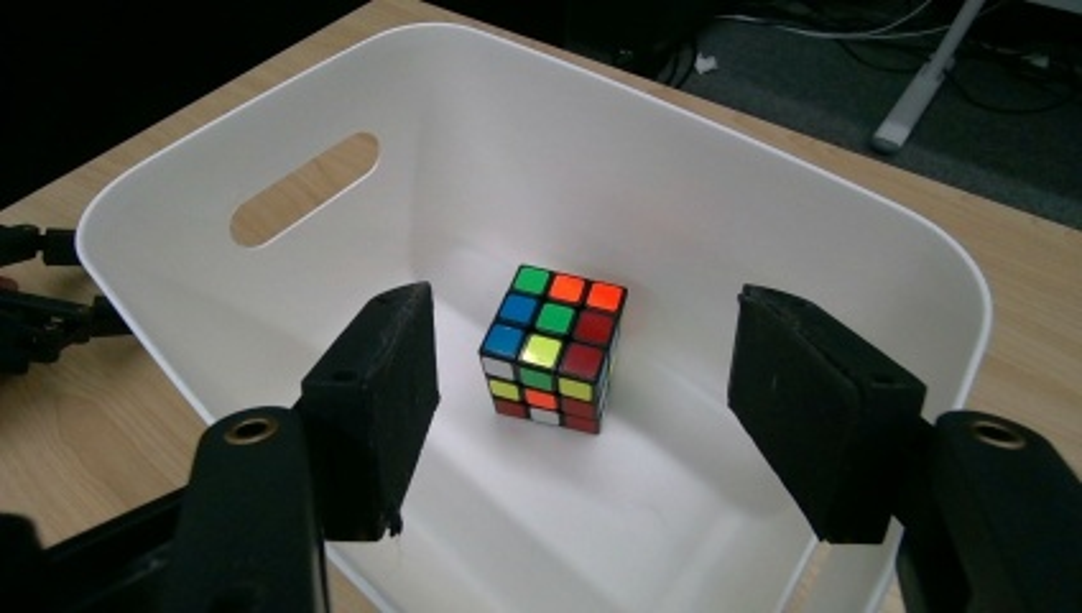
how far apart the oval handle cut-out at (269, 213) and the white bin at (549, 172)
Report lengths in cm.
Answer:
23.5
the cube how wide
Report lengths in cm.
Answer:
5.8
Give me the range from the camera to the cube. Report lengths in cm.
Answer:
24.7
